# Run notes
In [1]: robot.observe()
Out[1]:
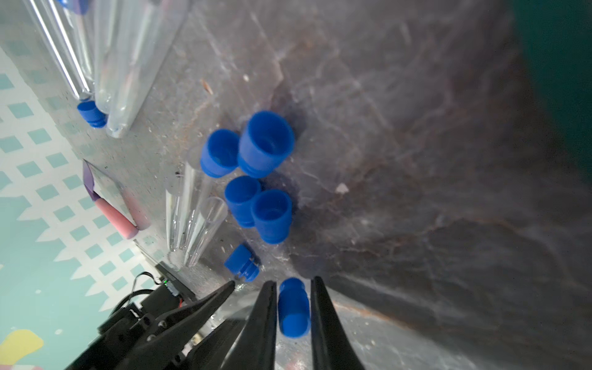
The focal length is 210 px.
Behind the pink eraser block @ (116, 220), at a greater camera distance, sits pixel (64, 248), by 11.8 centimetres.
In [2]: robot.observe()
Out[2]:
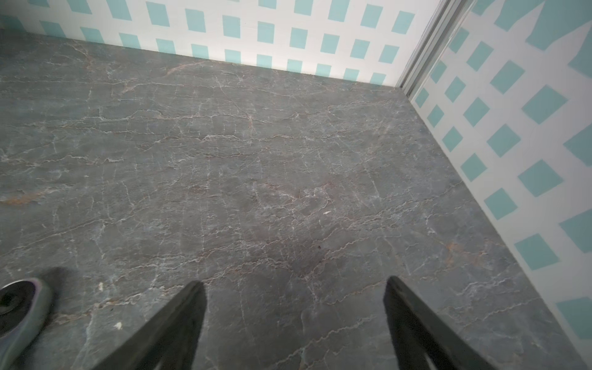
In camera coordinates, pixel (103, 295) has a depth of 14.3 centimetres.
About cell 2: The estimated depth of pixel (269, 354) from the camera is 13.8 centimetres.
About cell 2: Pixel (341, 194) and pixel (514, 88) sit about 28.3 centimetres from each other.
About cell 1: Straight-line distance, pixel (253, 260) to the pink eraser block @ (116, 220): 45.0 centimetres.
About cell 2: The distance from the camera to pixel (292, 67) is 41.8 centimetres.
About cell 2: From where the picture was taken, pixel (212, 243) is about 17.7 centimetres away.
